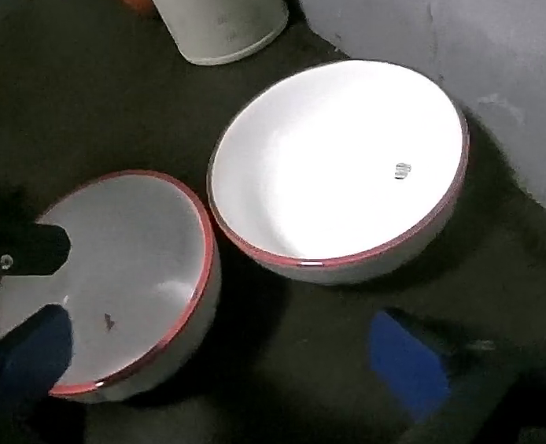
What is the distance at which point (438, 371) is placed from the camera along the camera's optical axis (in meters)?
0.093

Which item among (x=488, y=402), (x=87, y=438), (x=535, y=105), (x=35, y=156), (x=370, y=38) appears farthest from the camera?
(x=35, y=156)

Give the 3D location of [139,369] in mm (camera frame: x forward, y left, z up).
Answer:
(170, 40, -45)

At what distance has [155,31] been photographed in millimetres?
349

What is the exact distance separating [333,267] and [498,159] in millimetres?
88

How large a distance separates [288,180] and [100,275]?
0.254ft

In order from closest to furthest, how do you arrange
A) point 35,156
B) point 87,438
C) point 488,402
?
point 488,402 < point 87,438 < point 35,156

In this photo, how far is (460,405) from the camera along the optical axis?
0.076 metres

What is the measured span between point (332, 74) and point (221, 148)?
0.167ft

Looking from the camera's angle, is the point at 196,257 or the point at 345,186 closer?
the point at 196,257

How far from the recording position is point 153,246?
0.666 feet

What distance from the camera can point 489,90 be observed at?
18.9 centimetres

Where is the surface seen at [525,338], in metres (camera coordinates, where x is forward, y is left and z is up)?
(0.168, -0.079, -0.038)

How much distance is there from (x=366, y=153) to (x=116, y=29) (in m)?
0.233

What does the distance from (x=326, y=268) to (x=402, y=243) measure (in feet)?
0.076

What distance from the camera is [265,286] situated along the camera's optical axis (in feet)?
0.695

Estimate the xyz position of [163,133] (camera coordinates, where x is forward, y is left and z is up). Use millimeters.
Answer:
(284, 55, 44)

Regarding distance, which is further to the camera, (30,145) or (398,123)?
(30,145)

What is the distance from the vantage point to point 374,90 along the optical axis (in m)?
0.208

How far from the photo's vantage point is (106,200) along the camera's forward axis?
8.39 inches

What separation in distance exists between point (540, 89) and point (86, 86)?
0.267 m

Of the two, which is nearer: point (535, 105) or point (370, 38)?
point (535, 105)

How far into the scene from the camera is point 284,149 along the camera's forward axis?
217 mm
